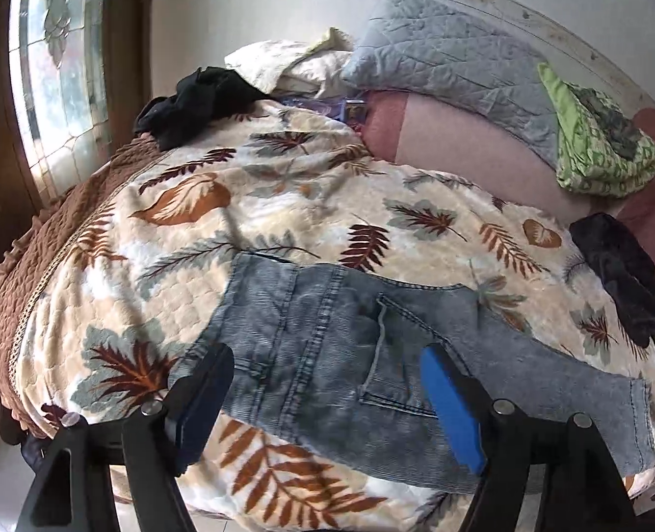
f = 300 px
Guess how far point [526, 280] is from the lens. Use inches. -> 17.1 in or so.
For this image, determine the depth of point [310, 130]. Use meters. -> About 0.655 m from the camera.
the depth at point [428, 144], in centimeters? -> Its depth is about 66.8 cm.
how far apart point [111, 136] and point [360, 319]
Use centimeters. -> Roughly 110.1 cm in a straight line.
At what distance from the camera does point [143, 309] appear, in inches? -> Roughly 10.9 in from the viewpoint.
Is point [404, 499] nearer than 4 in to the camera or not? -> No.
